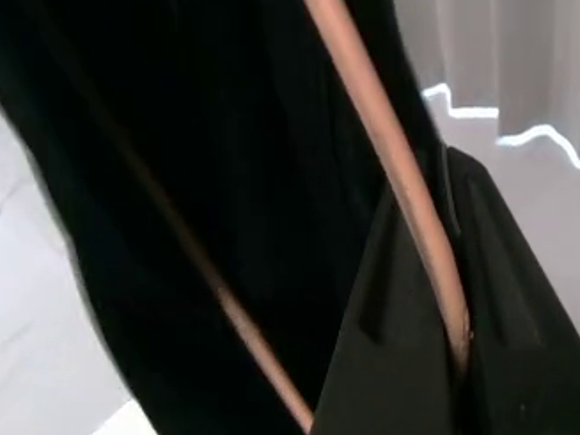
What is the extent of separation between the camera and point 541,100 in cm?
140.2

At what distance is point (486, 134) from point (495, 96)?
0.11 m

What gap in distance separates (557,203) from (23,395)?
1.33 m

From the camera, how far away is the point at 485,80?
1.49 meters

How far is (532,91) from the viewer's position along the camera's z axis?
4.568 feet

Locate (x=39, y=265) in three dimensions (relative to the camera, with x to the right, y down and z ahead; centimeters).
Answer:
(-66.7, 12.6, 169.1)

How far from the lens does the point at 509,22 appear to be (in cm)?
127.7

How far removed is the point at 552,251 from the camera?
125.6 centimetres

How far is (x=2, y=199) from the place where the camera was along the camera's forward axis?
1927 mm

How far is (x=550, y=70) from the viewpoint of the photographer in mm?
1325

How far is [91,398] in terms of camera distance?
1367mm

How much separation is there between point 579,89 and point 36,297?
1472 mm

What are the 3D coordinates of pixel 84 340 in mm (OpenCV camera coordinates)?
(-479, 288, 1475)

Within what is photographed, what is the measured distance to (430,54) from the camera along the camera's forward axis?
1596 millimetres

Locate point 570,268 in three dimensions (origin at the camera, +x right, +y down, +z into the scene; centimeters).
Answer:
(63.0, 11.9, 121.5)
